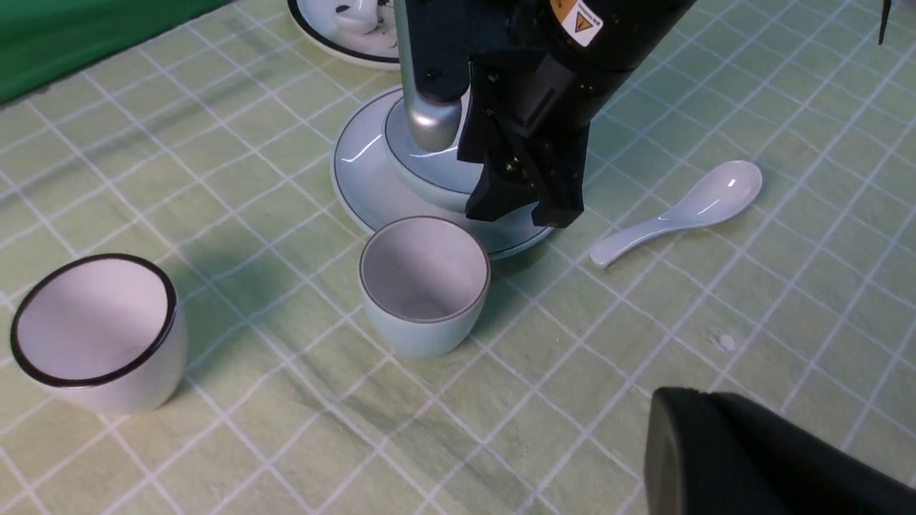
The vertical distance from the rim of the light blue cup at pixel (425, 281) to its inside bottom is 7 cm.
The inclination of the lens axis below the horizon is 55 deg.
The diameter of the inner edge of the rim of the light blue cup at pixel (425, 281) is 7 cm.
